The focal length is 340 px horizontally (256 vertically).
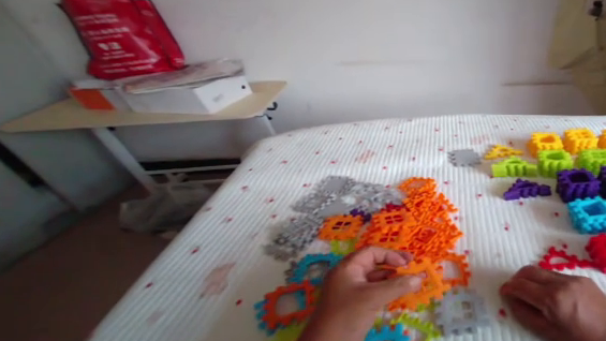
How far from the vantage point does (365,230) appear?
1.608ft

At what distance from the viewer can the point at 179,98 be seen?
1274mm

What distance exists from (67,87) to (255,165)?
118.6 centimetres

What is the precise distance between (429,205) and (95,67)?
1.407m

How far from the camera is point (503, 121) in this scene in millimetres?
660

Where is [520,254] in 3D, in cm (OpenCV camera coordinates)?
(25.9, 14.8, 37.8)

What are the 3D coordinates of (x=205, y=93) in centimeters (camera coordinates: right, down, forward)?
(-28.1, -32.8, 125.5)

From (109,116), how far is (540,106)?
5.438ft

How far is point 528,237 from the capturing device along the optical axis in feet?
1.288

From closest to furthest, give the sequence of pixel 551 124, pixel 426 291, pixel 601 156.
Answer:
pixel 426 291 < pixel 601 156 < pixel 551 124

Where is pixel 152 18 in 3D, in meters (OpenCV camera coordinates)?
(-0.479, -0.694, 1.387)

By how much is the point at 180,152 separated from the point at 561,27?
6.173 feet

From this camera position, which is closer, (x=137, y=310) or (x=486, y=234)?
(x=486, y=234)

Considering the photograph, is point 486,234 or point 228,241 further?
point 228,241

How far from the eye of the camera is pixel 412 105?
1429 millimetres

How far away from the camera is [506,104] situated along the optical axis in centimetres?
121.9

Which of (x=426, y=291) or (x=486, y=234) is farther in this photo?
(x=486, y=234)

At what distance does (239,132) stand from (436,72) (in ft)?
3.278

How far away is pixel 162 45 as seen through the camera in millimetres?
1439

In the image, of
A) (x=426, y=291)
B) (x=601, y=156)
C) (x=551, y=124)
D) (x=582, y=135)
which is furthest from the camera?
(x=551, y=124)

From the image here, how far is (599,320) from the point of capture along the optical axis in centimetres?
24.7

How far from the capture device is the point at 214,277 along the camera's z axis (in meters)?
0.517

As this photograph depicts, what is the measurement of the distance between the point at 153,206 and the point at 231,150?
0.488 meters
